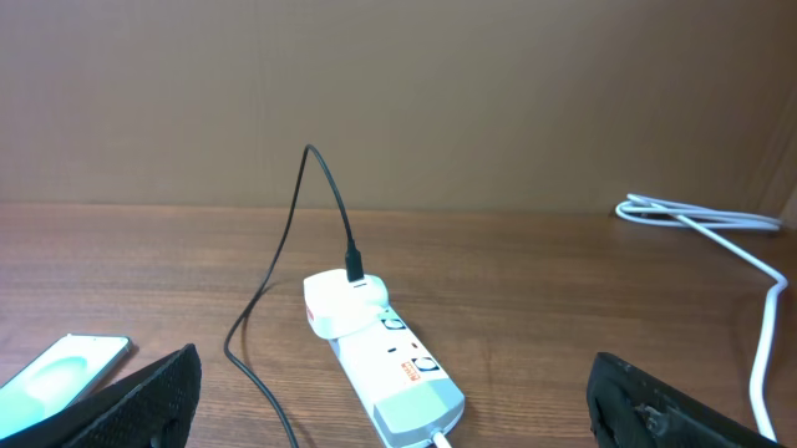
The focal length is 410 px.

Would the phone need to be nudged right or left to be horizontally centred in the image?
right

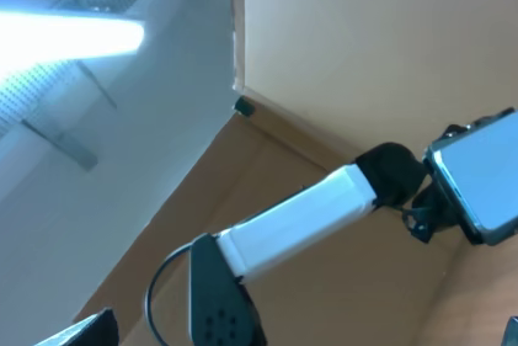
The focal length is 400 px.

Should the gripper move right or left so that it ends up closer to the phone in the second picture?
right

